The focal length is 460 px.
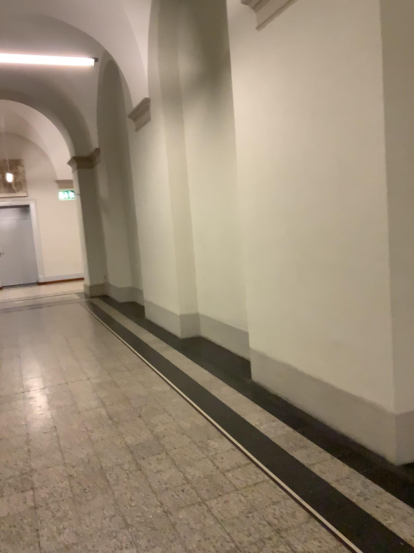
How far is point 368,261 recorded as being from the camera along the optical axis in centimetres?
260

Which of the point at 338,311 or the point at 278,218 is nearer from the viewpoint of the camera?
the point at 338,311

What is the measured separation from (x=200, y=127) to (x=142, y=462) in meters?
3.43

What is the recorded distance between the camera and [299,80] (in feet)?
9.84

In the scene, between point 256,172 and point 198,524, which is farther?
point 256,172

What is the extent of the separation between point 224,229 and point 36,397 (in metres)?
2.48

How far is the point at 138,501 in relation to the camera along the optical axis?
2.40 metres

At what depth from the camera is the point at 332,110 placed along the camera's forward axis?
2744mm

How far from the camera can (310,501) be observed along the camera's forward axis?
2.29 m

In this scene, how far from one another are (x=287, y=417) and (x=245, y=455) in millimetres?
594

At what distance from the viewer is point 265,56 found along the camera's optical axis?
334 centimetres

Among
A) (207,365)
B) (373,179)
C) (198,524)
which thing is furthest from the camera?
(207,365)

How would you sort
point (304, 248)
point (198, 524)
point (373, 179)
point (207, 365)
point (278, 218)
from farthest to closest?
point (207, 365) > point (278, 218) > point (304, 248) > point (373, 179) > point (198, 524)

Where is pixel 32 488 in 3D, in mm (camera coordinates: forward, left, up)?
(2598, 982, -1229)

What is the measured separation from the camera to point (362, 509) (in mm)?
2191

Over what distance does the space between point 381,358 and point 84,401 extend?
2.44m

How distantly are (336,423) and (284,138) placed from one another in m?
1.96

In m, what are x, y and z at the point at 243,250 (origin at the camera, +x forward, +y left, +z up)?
(4.03, -0.33, 0.17)

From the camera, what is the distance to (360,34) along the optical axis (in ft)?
8.20

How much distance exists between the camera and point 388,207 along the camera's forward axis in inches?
95.6

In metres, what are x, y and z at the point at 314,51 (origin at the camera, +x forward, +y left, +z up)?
(2.84, -0.67, 1.35)

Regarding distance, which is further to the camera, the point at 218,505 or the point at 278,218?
the point at 278,218

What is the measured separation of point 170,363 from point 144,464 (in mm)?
1973
